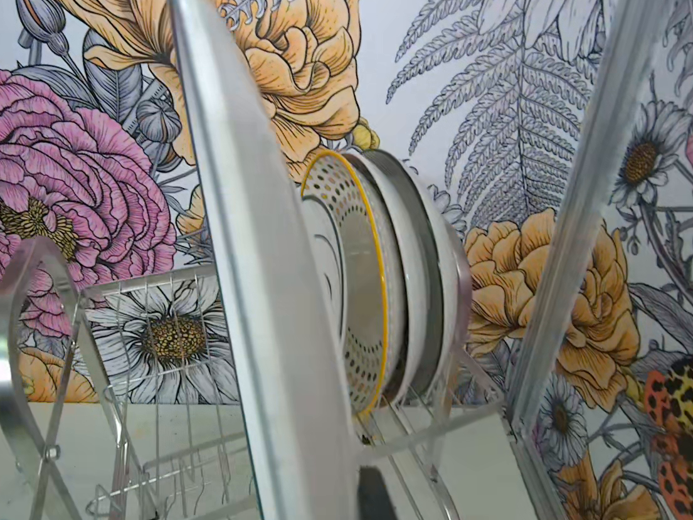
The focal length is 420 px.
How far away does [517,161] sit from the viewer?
541 mm

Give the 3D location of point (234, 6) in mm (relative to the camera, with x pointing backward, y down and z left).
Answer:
(-453, -258, 121)

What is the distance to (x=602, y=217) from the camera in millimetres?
534

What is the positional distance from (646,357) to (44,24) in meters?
0.74

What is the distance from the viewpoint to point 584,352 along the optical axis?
1.887ft

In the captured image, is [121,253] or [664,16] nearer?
[664,16]

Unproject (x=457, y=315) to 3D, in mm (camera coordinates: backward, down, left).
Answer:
(-301, 38, -79)

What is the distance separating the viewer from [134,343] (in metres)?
0.66

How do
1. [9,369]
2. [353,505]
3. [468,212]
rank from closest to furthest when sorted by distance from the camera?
1. [353,505]
2. [9,369]
3. [468,212]

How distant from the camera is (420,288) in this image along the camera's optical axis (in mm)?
279

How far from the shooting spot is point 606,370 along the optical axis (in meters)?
0.53

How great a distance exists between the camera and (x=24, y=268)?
0.29 m

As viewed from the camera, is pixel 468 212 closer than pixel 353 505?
No

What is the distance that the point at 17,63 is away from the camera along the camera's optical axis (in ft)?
1.55

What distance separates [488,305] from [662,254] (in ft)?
0.81

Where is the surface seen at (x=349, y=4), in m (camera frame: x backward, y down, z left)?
(-0.454, -0.260, -0.004)

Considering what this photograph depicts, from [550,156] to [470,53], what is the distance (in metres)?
0.17

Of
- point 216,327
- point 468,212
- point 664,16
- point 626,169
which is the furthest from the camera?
point 216,327

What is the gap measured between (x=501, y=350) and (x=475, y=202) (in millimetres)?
258

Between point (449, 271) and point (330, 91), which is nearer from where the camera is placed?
point (449, 271)

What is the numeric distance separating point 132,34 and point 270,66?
15.3cm

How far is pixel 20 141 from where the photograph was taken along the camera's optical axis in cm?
51.3

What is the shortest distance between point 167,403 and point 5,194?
37.9 centimetres
